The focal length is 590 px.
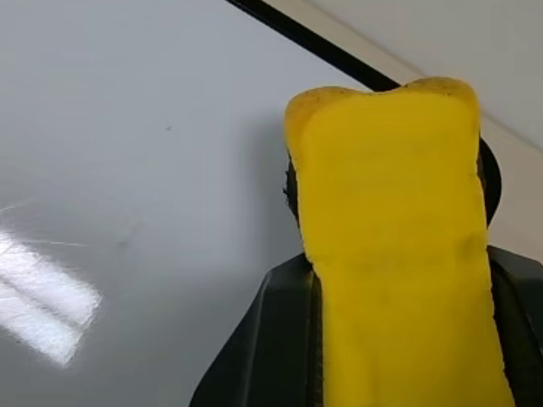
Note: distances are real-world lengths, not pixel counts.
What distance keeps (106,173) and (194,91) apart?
0.079 ft

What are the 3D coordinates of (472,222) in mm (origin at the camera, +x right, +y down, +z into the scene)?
(30, 3, 84)

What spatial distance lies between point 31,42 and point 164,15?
0.085 ft

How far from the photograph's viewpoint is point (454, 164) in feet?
0.294

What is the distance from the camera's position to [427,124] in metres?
0.094

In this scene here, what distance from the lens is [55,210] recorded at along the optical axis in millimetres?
108

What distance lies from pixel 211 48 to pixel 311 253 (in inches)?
2.32

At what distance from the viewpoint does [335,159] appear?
0.093m

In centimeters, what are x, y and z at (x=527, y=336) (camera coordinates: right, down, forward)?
(3.1, 1.6, 6.8)

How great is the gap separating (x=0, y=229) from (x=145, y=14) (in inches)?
2.01

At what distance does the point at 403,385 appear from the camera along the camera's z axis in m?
0.072

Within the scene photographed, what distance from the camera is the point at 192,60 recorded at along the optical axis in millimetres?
123

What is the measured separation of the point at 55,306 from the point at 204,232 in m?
0.028

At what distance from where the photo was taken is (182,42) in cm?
12.3

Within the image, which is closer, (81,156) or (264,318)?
(264,318)

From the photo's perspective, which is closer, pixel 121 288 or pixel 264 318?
pixel 264 318

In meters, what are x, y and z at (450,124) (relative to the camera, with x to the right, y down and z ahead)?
(0.029, -0.013, 0.093)

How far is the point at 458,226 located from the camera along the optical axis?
0.084 metres

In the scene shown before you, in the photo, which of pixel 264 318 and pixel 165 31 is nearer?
pixel 264 318

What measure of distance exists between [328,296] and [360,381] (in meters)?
0.012

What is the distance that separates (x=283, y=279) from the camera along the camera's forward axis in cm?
8.4
